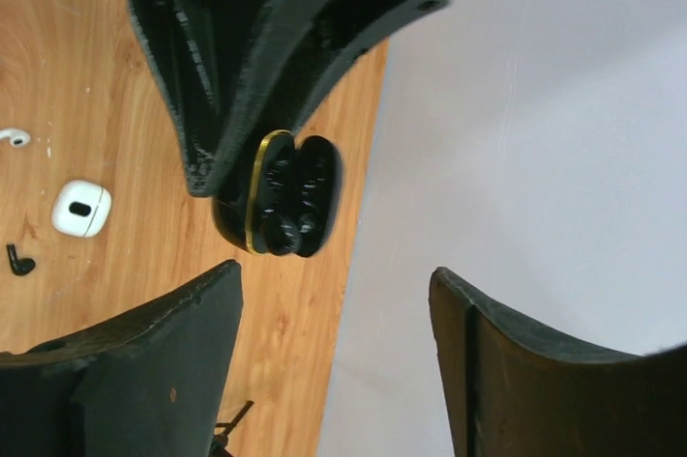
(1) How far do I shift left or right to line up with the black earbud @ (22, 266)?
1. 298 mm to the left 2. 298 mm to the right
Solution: 1
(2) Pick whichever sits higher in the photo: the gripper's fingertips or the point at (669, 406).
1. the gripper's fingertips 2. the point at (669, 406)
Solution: 1
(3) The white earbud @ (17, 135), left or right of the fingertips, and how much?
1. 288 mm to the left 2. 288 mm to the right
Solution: 1
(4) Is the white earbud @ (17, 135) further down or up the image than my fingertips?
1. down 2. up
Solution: 2
